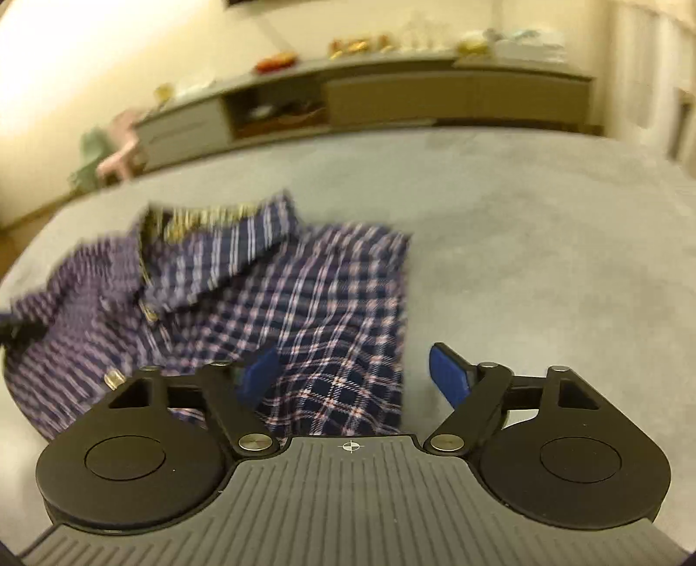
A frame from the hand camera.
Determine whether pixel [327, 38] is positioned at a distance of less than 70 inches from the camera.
yes

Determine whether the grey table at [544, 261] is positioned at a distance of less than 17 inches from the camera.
yes

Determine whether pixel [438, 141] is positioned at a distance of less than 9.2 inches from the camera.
no

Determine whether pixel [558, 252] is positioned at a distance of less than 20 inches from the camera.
yes

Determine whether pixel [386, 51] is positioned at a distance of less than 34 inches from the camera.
no

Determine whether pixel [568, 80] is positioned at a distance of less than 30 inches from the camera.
no

